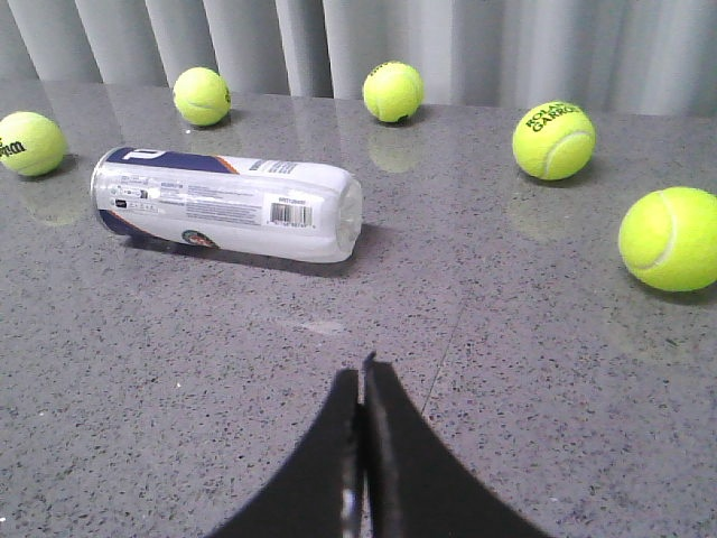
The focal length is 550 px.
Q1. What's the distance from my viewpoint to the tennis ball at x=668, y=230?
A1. 321 millimeters

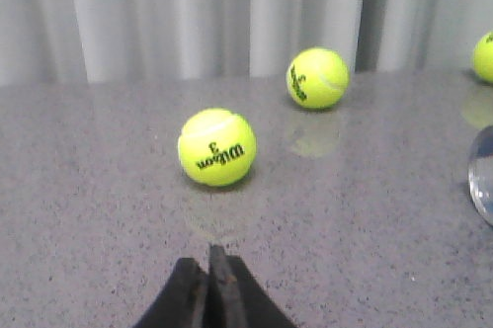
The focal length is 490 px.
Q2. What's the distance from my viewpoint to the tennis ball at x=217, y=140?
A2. 379 millimeters

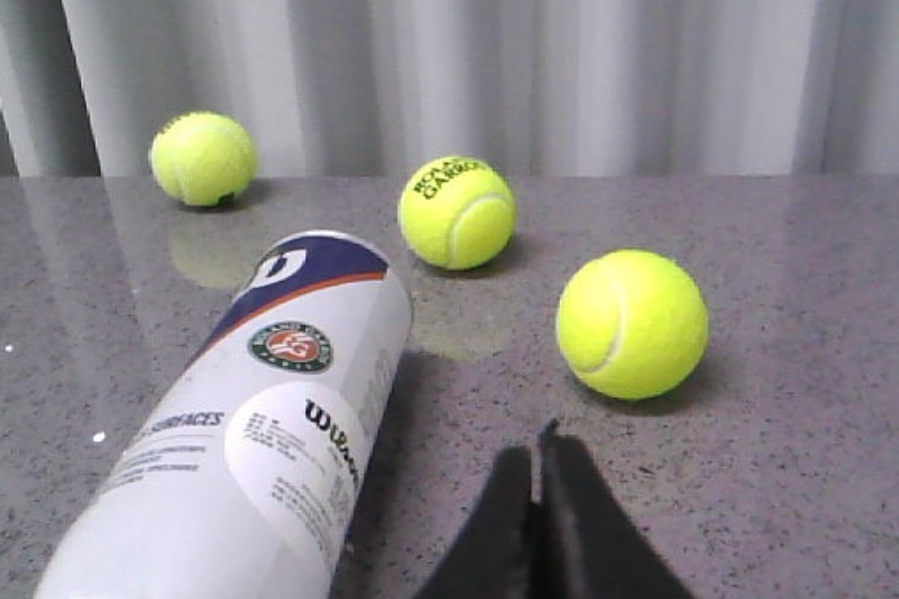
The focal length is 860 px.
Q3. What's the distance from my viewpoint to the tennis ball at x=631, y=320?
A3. 346 millimeters

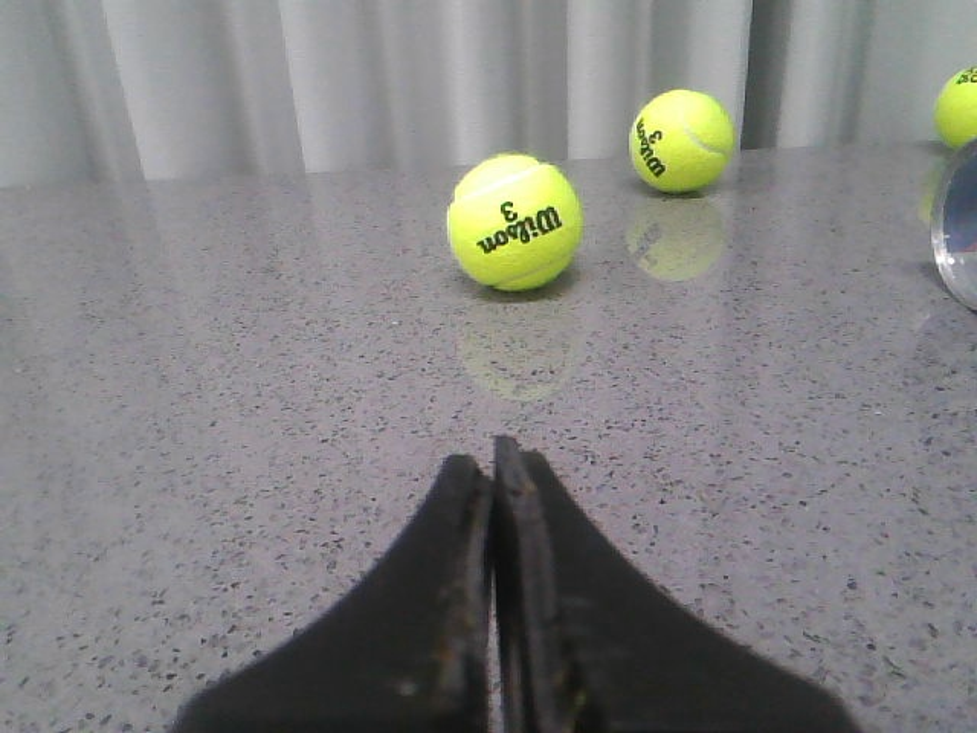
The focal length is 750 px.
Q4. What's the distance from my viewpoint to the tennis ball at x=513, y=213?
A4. 334 millimeters

